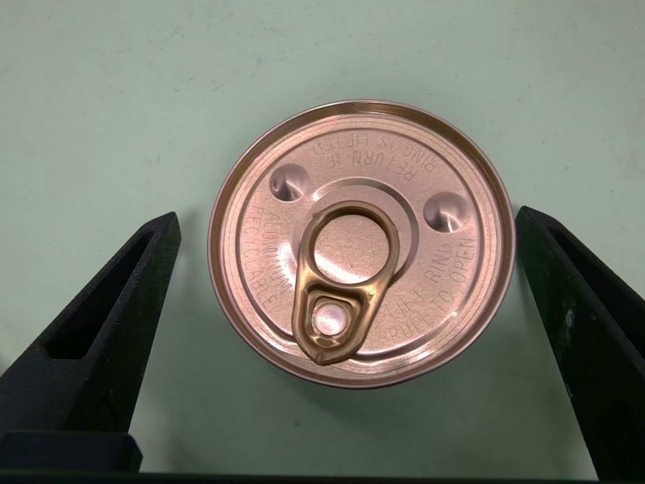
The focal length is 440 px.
Q: What's the z-distance of the gold pull-tab lid from the camera?
A: 93 mm
Q: Please work out how wide the gold pull-tab lid is.
A: 20 mm
Q: How far does the small round tin can lie from the point of view of this shot?
A: 97 mm
Q: Would you mind estimating how wide the small round tin can is?
A: 66 mm
Q: The gold pull-tab lid: how long?
A: 37 mm
